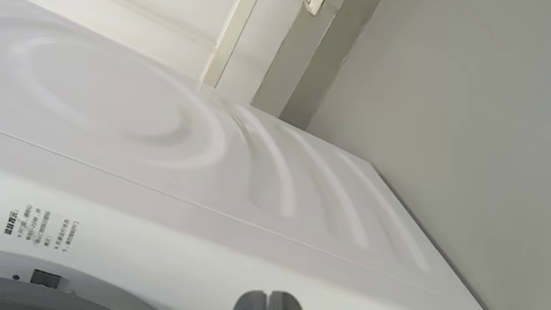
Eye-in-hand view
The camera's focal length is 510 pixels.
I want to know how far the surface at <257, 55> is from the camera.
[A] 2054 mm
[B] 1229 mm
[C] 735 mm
[B] 1229 mm
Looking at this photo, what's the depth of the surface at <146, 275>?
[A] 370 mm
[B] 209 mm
[A] 370 mm
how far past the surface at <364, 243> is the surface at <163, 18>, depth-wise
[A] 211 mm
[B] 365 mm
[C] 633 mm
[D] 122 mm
[C] 633 mm
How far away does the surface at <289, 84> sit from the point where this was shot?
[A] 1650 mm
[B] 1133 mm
[B] 1133 mm
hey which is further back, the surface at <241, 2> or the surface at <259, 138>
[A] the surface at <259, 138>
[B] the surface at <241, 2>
[B] the surface at <241, 2>
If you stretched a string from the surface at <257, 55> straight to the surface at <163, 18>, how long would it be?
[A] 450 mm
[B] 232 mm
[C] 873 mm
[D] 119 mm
[B] 232 mm
